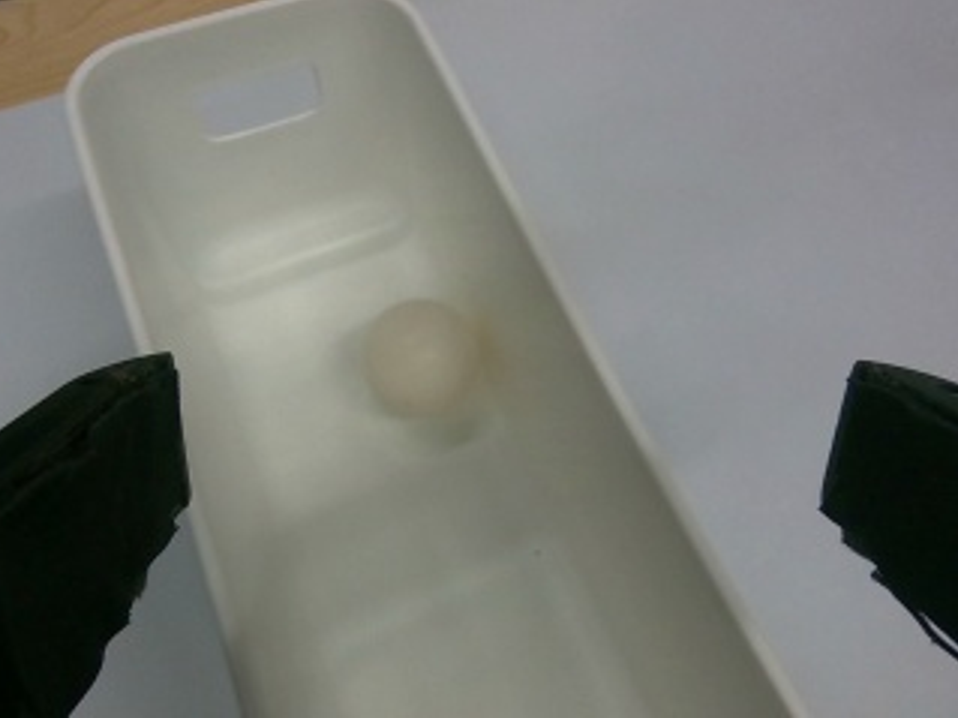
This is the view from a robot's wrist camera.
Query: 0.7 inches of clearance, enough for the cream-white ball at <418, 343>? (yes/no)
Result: No
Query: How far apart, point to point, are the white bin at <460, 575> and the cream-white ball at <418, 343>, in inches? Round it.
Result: My estimate is 3 inches.
